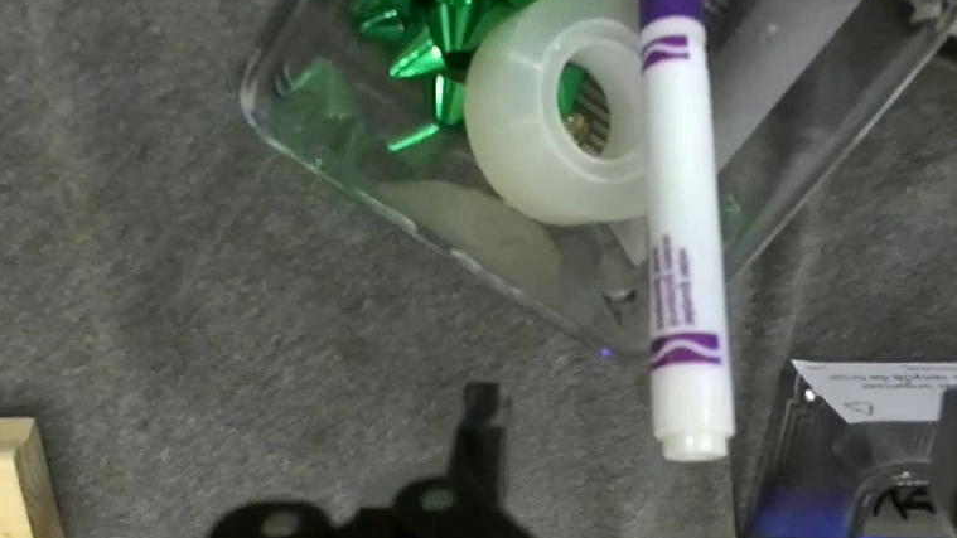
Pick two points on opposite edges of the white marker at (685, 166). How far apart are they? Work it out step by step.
Physical size ≈ 1.5 cm
Endpoints: (646, 168), (718, 165)
Size in the image = √((718 − 646)² + (168 − 165)²) = 72 px
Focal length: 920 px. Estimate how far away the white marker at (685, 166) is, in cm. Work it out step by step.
Distance = focal length × physical size ÷ size in the image = 920 × 1.5 ÷ 72 = 19.2 cm
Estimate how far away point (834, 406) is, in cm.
25.9
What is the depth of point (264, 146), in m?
0.245
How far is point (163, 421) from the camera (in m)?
0.274
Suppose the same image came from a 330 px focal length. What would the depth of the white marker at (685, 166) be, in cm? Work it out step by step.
Distance = focal length × physical size ÷ size in the image = 330 × 1.5 ÷ 72 = 6.9 cm
